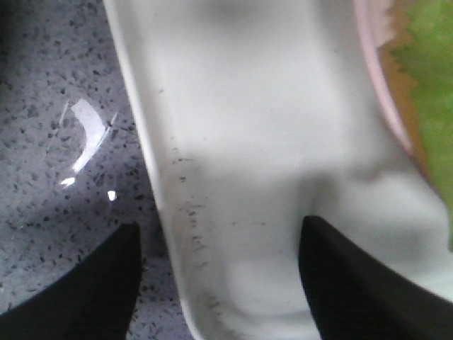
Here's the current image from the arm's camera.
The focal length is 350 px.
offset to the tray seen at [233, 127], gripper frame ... Right 5 millimeters, up 35 millimeters and forward 19 millimeters.
